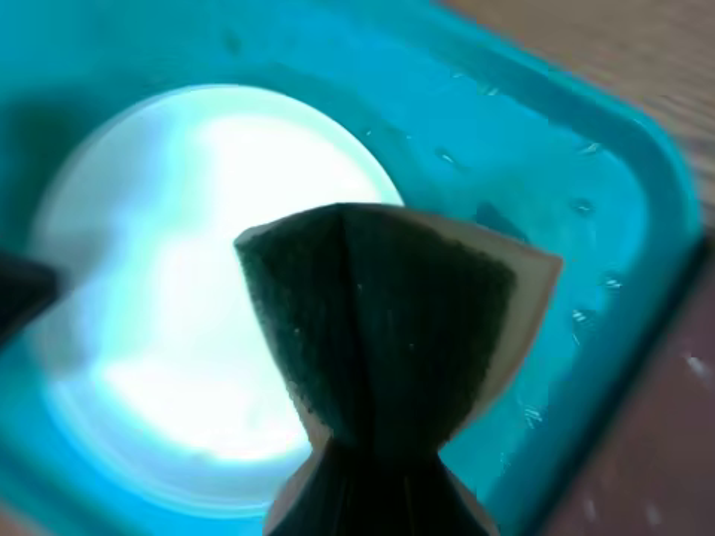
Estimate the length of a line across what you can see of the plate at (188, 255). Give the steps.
Actual size ≈ 21.6 cm
Edges: (115, 481), (263, 91)
Apparent size = √((263 - 115)² + (481 - 91)²) = 417 px
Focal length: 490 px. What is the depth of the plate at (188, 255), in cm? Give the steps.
Depth = focal length × actual size / apparent size = 490 × 21.6 / 417 = 25.4 cm
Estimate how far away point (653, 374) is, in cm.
20.9
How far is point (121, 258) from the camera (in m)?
0.249
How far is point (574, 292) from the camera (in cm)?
21.3
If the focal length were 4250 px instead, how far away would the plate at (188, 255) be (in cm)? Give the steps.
Depth = focal length × actual size / apparent size = 4250 × 21.6 / 417 = 220.1 cm
